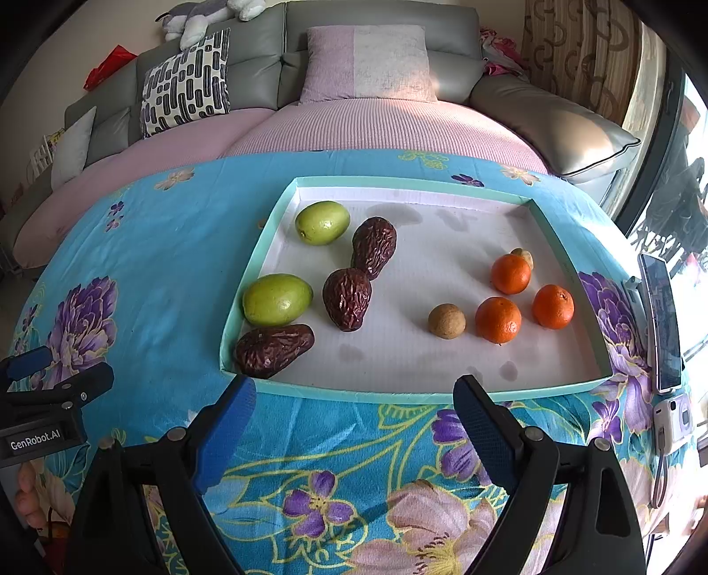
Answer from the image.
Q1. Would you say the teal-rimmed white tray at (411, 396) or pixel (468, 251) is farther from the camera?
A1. pixel (468, 251)

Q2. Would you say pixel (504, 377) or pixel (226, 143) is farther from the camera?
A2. pixel (226, 143)

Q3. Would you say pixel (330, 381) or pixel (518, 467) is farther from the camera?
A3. pixel (330, 381)

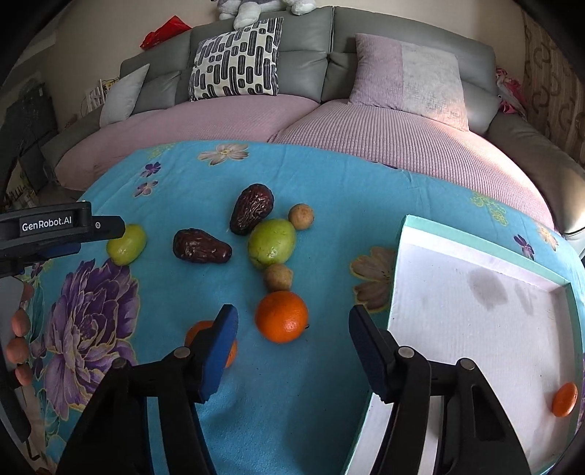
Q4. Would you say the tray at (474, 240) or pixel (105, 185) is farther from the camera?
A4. pixel (105, 185)

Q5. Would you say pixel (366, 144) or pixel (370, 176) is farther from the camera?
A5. pixel (366, 144)

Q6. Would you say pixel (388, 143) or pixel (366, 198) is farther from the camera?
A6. pixel (388, 143)

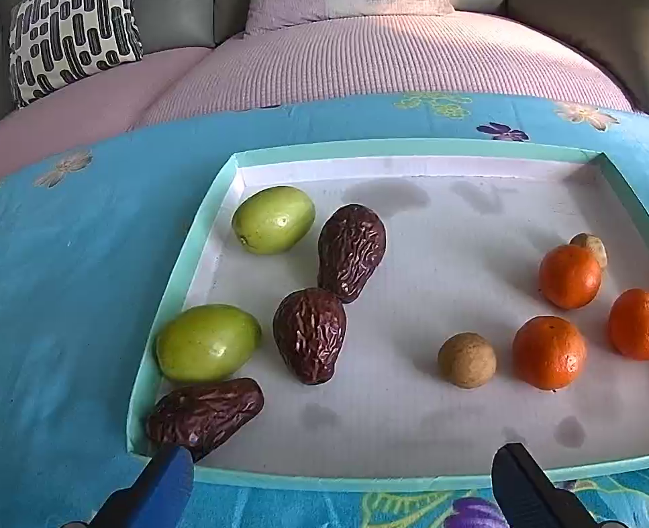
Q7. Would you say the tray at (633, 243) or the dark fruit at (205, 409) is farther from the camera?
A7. tray

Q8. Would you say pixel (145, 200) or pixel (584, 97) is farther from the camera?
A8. pixel (584, 97)

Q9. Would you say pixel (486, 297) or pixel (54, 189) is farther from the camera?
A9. pixel (54, 189)

